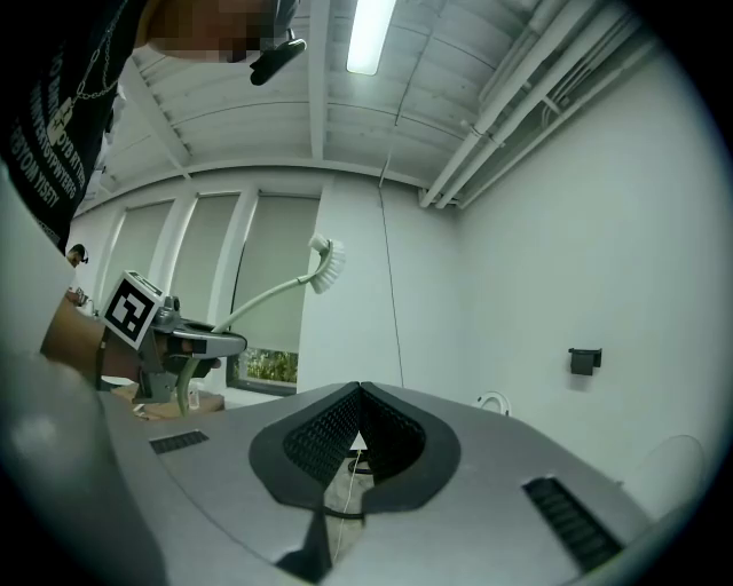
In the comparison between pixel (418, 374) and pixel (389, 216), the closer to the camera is pixel (418, 374).
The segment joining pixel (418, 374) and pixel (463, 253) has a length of 4.3ft.
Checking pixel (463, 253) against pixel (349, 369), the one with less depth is pixel (349, 369).
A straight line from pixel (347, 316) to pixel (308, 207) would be 4.0ft long.
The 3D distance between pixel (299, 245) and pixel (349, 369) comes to 4.0ft.
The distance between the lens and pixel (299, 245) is 5.1ft.
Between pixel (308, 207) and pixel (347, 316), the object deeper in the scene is pixel (308, 207).
